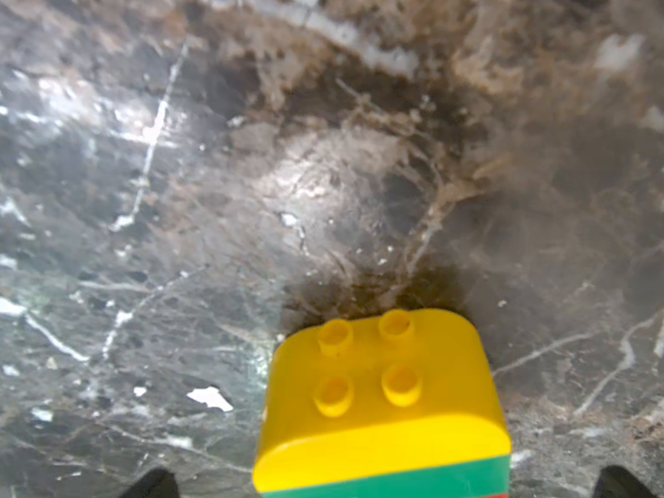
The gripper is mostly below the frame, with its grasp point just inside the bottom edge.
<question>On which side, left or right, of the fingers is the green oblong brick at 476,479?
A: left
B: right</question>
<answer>B</answer>
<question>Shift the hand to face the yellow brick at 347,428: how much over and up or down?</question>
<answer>0.9 centimetres left and 1.1 centimetres up</answer>
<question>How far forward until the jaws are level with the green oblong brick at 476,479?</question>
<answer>1.1 centimetres</answer>
